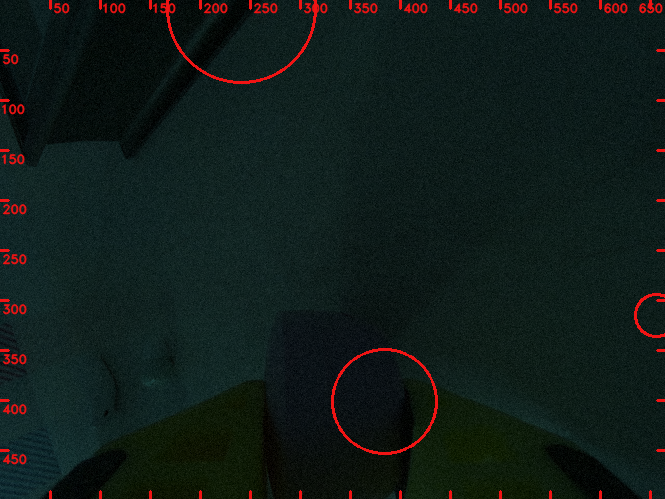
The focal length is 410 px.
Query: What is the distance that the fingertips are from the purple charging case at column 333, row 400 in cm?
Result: Around 2.1 cm.
